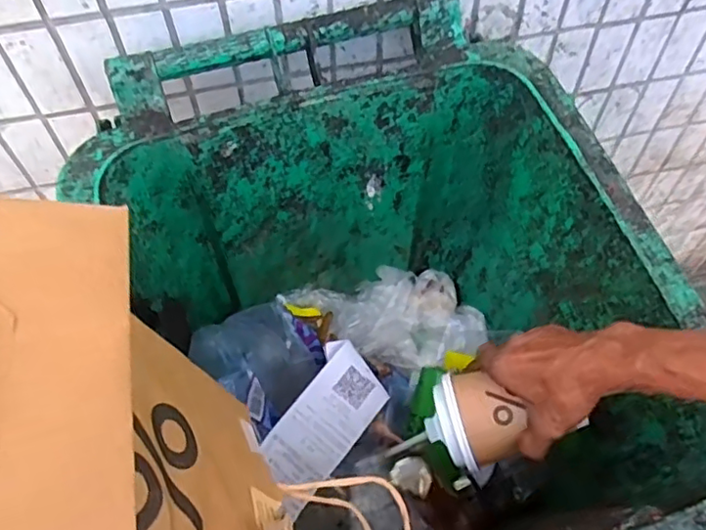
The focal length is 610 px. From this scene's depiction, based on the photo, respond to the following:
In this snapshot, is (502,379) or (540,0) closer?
(502,379)

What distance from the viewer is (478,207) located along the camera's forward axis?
2.356ft

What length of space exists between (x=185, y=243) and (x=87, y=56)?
7.85 inches

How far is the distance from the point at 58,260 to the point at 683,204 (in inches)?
41.75

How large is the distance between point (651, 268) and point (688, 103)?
1.542 ft

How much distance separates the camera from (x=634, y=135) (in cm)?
85.6

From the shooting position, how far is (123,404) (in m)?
0.237

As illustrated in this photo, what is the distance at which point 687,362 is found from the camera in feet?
1.217

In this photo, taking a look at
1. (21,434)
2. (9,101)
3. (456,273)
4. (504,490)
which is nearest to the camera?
(21,434)

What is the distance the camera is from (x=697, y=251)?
47.92 inches

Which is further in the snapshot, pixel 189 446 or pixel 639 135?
pixel 639 135

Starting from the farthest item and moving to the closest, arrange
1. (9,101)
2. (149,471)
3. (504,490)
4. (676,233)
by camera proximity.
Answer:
(676,233)
(504,490)
(9,101)
(149,471)

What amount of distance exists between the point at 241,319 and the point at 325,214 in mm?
166

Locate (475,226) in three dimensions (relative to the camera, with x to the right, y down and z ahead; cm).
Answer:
(14.9, -4.7, 74.1)

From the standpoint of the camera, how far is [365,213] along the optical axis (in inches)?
27.84

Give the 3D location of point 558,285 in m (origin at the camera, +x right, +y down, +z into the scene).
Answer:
(0.202, 0.020, 0.600)

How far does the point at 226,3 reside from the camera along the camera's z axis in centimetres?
55.7

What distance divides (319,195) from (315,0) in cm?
19.1

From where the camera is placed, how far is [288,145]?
1.878 feet

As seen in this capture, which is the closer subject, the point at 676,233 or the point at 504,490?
the point at 504,490

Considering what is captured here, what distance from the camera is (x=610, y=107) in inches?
31.23

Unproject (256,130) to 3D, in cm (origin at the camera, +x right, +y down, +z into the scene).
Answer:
(-8.5, -11.9, 54.0)

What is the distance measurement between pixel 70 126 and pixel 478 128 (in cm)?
42.0
